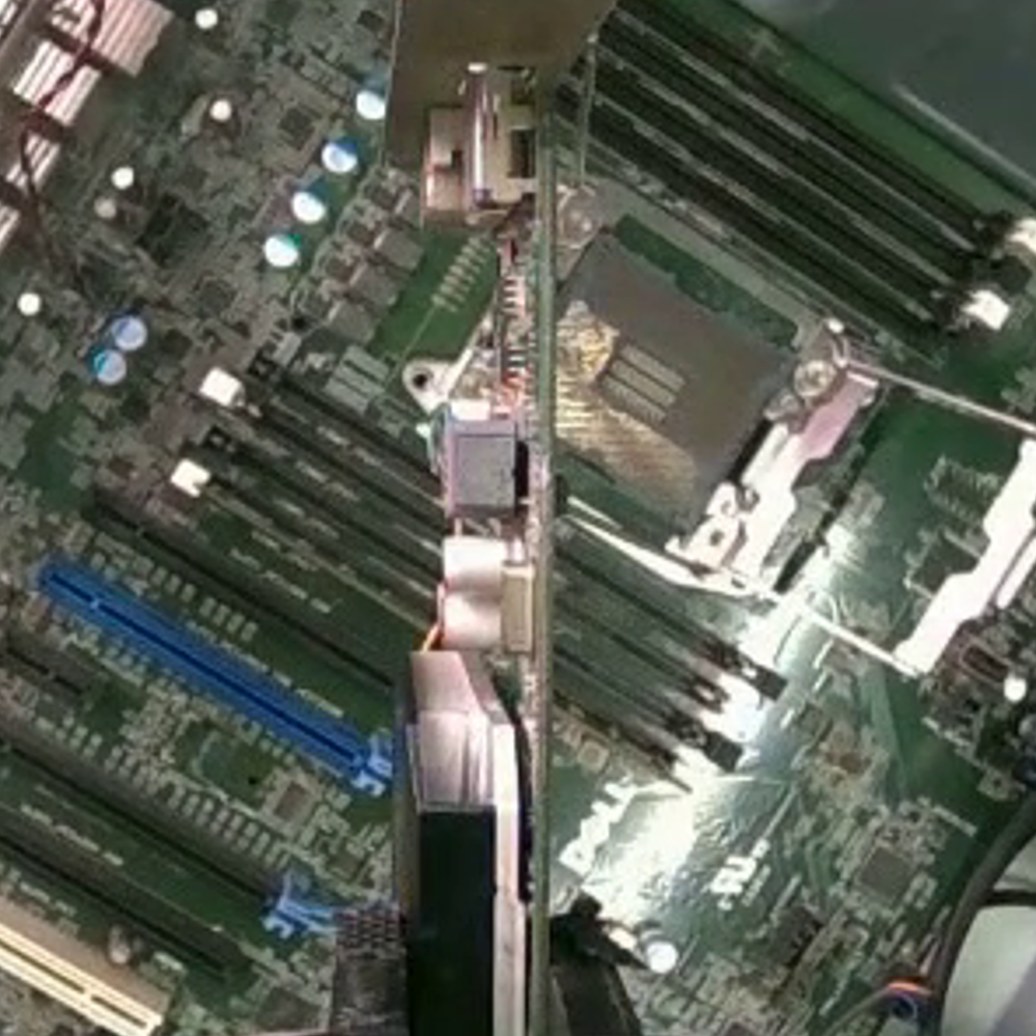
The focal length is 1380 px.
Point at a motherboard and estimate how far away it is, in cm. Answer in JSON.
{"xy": [82, 715], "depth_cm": 34.0}
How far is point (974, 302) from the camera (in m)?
0.329
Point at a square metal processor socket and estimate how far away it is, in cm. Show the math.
Pixel: (666, 390)
Edge pixels: (593, 462), (694, 303)
Size in pixels = sqrt((694 - 593)^2 + (462 - 303)^2) = 188 px
Physical size: about 4.7 cm
Depth = focal length * physical size / size in pixels = 1380 * 4.7 / 188 = 34.5 cm
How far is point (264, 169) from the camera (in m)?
0.334
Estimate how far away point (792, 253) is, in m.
0.341
